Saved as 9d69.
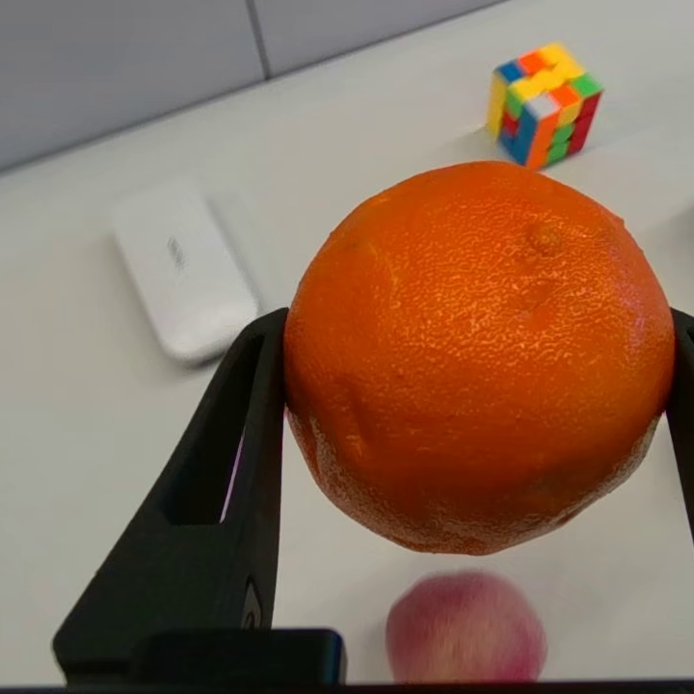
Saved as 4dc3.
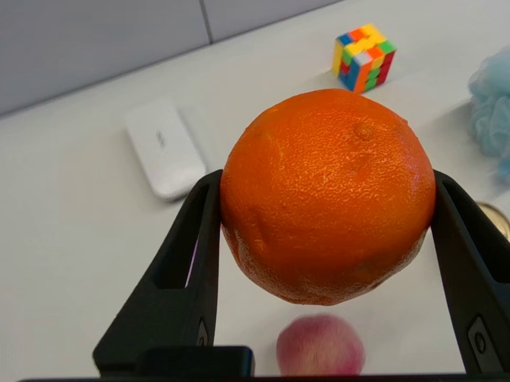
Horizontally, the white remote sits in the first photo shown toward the left.
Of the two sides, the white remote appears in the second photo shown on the left.
